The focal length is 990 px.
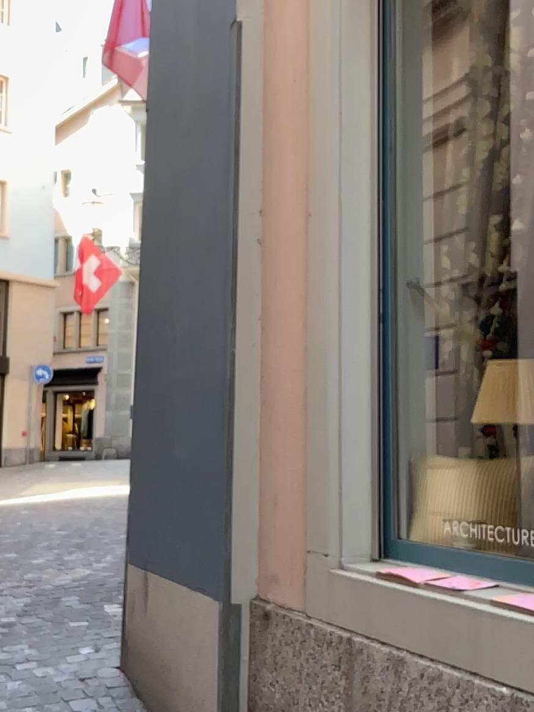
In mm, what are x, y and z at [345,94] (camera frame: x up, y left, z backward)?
(751, -225, -2844)

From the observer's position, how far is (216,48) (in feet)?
11.3

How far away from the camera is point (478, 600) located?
7.02 ft

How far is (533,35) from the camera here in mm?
2789

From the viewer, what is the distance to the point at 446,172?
298 centimetres

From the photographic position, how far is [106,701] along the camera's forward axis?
3721mm

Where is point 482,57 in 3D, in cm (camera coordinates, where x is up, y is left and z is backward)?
(89, -65, -298)

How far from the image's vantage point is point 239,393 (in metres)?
3.10

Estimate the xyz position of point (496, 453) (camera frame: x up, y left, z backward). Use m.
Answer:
(-0.26, -0.62, -2.70)

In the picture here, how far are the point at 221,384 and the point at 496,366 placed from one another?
40.6 inches

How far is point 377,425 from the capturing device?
107 inches

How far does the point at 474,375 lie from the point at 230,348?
77 centimetres

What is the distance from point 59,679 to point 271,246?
2.01 m

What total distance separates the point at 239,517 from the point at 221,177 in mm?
1137

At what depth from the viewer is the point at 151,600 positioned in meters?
3.61

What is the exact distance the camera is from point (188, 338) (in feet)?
11.5
